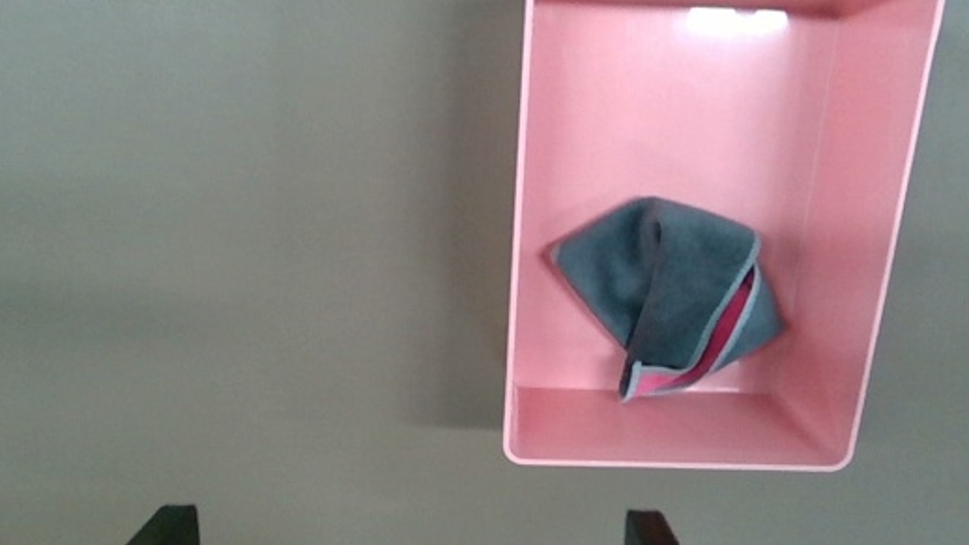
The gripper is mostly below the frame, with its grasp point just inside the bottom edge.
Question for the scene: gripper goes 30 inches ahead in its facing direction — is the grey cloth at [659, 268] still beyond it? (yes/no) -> no
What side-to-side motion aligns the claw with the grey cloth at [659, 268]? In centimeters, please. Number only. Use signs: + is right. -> 15.6
